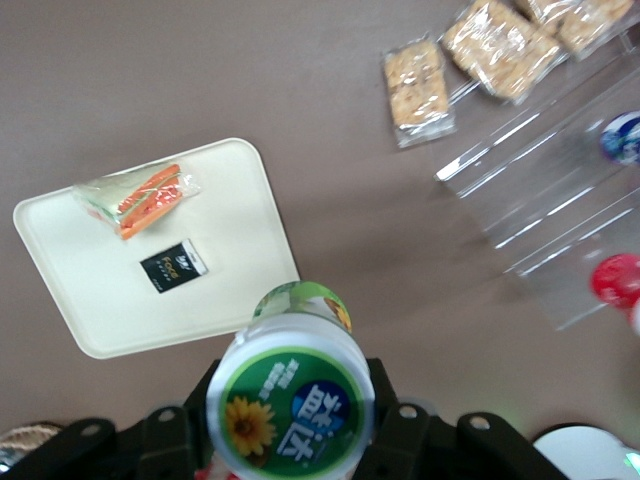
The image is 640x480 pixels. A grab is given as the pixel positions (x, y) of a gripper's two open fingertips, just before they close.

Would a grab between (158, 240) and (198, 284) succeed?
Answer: No

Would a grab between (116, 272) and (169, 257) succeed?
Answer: No

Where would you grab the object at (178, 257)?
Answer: [[163, 241], [189, 285]]

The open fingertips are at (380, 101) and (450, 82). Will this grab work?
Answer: Yes

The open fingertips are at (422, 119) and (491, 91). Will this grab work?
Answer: No

